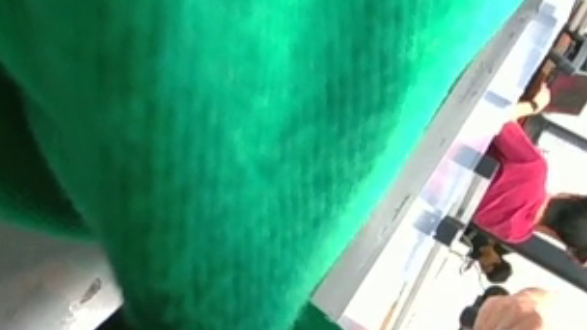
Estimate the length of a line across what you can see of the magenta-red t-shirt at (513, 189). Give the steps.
True span ≈ 37.9 cm
Endpoints: (502, 239), (527, 133)
Span in pixels = sqrt((527 - 502)^2 + (239 - 133)^2) = 109 px
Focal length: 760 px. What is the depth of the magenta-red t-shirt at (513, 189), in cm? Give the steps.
Distance from the camera = focal length * true span / span in pixels = 760 * 37.9 / 109 = 264.3 cm
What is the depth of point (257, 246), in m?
0.07
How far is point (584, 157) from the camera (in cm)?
352.0
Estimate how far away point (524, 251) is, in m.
3.39
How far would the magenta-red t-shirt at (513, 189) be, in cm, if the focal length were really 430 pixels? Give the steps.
Distance from the camera = focal length * true span / span in pixels = 430 * 37.9 / 109 = 149.5 cm
